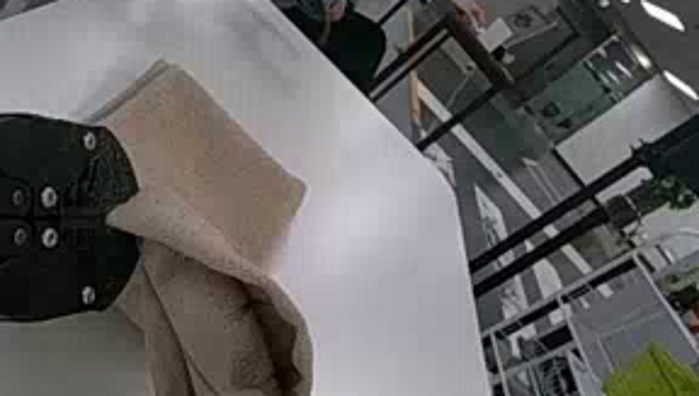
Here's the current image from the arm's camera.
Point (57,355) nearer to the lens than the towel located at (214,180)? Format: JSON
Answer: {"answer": true}
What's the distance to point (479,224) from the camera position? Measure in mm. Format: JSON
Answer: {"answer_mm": 4078}
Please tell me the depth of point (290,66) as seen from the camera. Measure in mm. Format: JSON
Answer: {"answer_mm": 759}
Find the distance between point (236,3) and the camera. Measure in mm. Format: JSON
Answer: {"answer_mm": 756}
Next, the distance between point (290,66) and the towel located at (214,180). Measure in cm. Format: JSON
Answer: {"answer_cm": 37.7}
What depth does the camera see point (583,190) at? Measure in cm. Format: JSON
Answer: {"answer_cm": 214.0}
